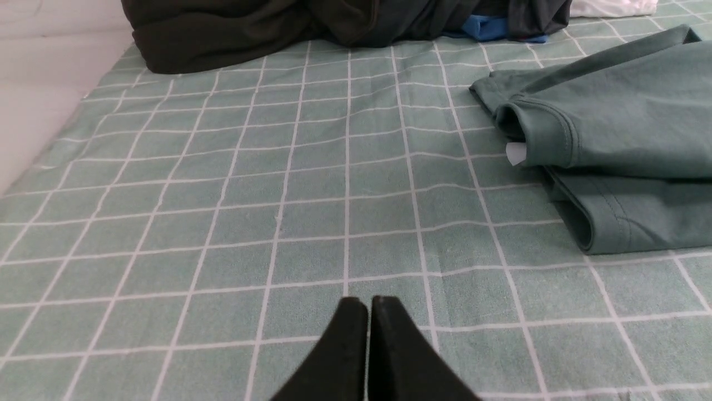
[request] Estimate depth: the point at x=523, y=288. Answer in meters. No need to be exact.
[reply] 0.29
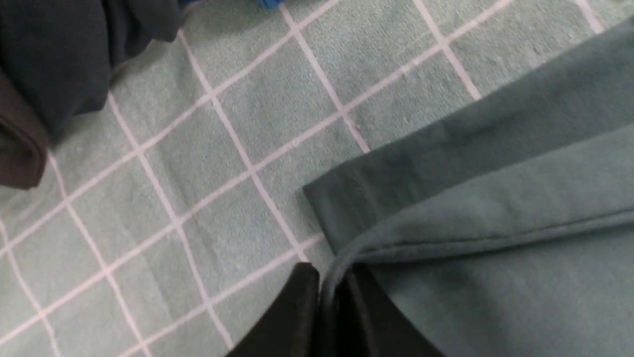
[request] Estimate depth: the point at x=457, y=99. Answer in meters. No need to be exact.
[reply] 0.17
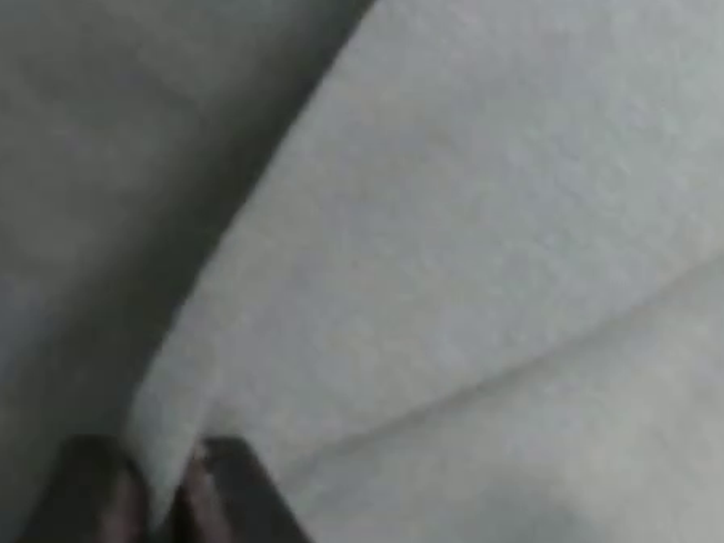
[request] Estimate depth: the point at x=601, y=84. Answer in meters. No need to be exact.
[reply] 0.15
